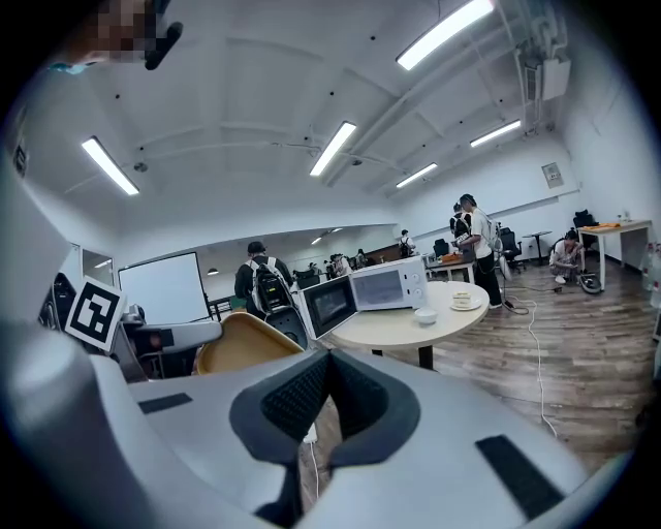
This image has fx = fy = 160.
Comparing the microwave near <365, 291> with the container near <239, 349>, the nearer to the camera is the container.
Measured from the camera, the closer of the point at <328, 135> and the point at <273, 227> is the point at <328, 135>.
Depth-wise, the point at <452, 210> exceeds the point at <400, 311> by 291 cm.
For the point at <457, 272> versus the point at <216, 143>, closer to the camera is the point at <216, 143>.
Relative to the camera, the point at <449, 364> sits at a depth of 113 cm.
Taking depth into account, the container near <239, 349> and the microwave near <365, 291> are 78 cm apart.
